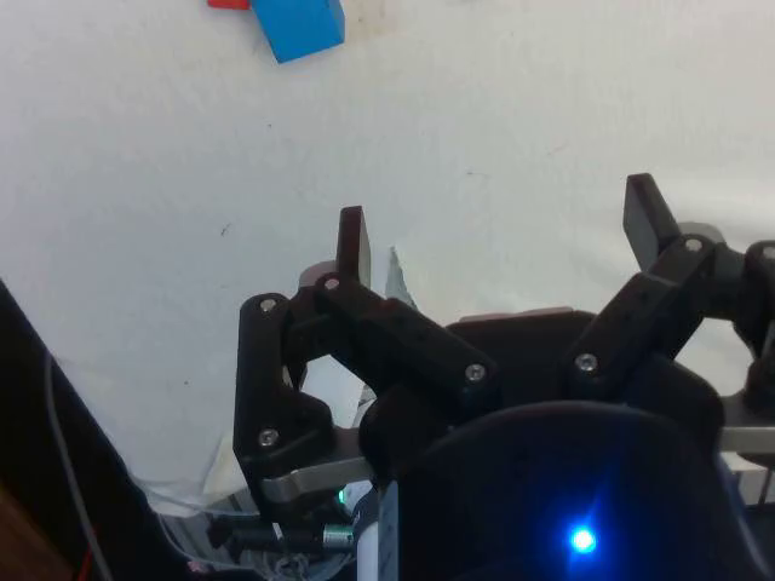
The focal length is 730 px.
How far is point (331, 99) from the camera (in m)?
0.597
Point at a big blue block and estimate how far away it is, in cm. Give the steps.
Pixel: (299, 27)
Edges: (264, 31), (344, 31)
Size in the image = 344 - 264 = 80 px
Actual size ≈ 5.5 cm
Depth = focal length * actual size / size in the image = 730 * 5.5 / 80 = 50.2 cm
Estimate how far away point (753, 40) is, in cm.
57.3
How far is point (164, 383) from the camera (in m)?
0.806
